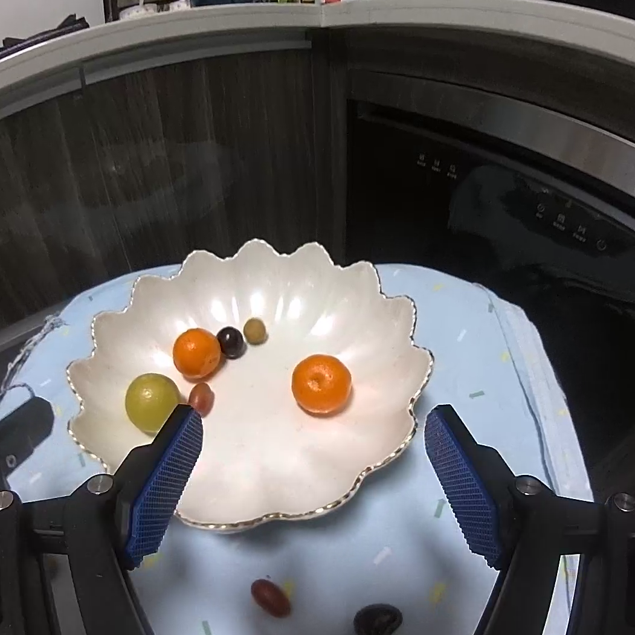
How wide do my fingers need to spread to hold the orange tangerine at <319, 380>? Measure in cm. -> 4.6cm.
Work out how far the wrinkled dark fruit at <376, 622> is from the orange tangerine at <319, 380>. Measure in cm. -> 17.8cm.
